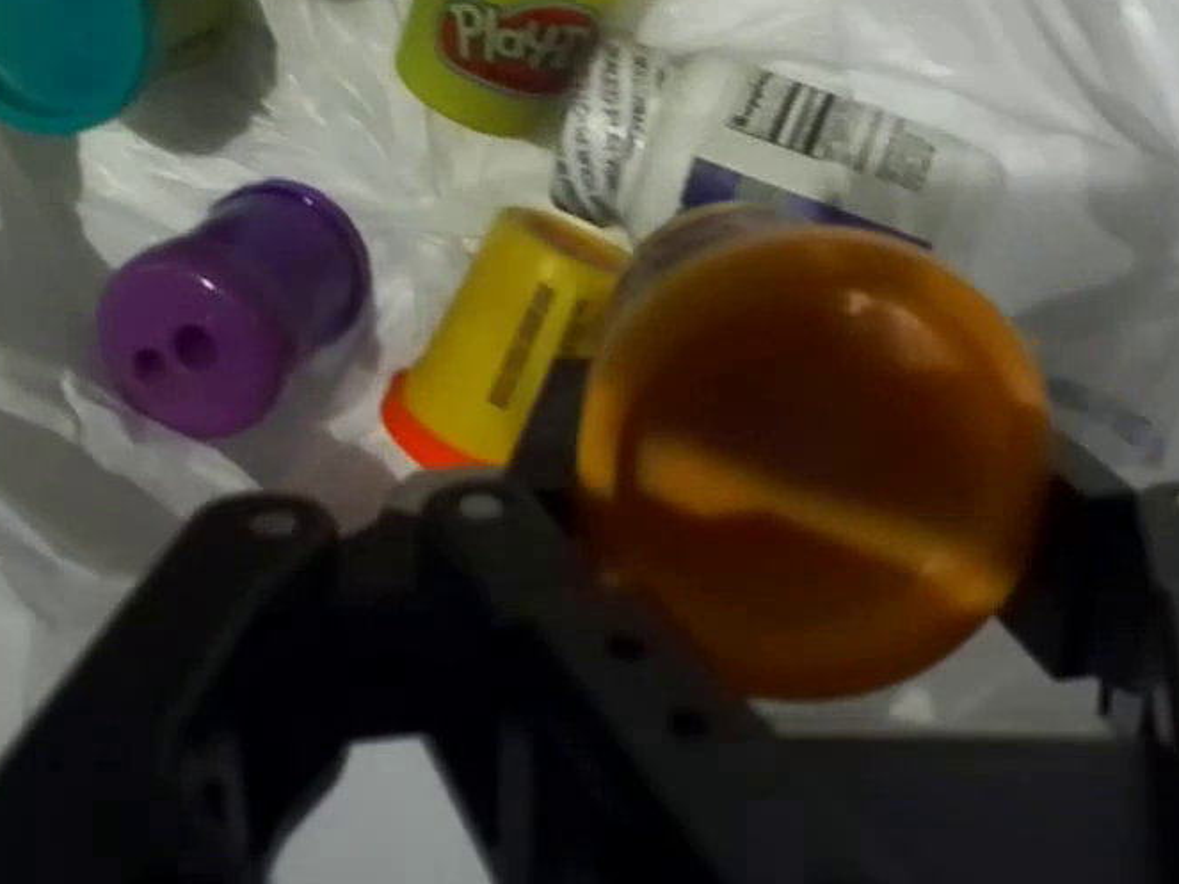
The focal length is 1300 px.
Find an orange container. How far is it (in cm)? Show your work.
Position in the image: (815, 402)
Edge pixels: (583, 415), (1039, 511)
Size in pixels = sqrt((1039 - 583)^2 + (511 - 415)^2) = 466 px
Actual size: about 5.0 cm
Depth = focal length * actual size / size in pixels = 1300 * 5.0 / 466 = 13.9 cm
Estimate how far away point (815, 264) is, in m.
0.14
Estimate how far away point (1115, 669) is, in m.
0.13
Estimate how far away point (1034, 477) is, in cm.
14.0
